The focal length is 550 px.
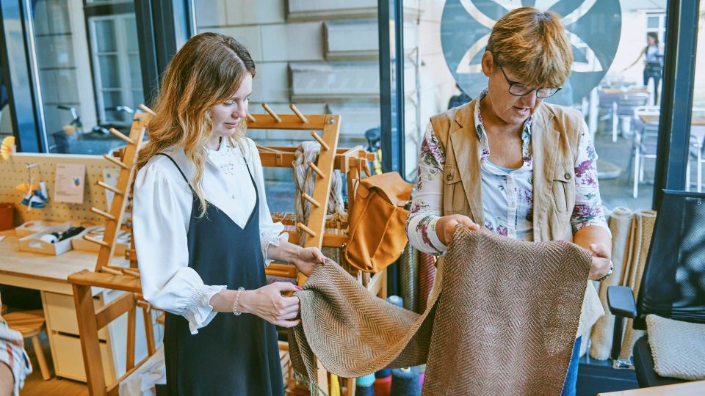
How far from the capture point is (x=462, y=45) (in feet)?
8.48

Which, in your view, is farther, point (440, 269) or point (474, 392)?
point (440, 269)

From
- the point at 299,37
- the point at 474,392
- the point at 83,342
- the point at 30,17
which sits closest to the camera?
the point at 474,392

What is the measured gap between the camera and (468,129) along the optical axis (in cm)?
146

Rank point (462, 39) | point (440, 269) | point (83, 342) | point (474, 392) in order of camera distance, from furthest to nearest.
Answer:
point (462, 39) > point (83, 342) > point (440, 269) > point (474, 392)

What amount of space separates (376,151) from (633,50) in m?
1.28

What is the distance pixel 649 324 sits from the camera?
6.62 ft

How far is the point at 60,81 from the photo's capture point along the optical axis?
13.8 ft

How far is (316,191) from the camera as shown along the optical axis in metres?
2.12

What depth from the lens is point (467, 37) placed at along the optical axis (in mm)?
2572

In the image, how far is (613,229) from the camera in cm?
243

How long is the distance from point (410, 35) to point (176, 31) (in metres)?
1.30

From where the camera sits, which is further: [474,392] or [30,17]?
[30,17]

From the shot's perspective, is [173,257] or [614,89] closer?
[173,257]

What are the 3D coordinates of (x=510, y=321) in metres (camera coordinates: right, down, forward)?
(0.36, 0.28, 1.24)

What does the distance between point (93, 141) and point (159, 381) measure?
2.43m

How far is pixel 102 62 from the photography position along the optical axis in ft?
13.0

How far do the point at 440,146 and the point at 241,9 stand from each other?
2053 mm

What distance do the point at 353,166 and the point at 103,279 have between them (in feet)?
3.49

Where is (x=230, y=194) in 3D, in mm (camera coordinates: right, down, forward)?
(-327, -9, 1472)

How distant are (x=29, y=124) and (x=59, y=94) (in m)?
0.62

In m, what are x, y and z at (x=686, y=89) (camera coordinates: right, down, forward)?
(1.38, -0.45, 2.28)

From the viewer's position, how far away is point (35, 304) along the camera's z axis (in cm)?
327
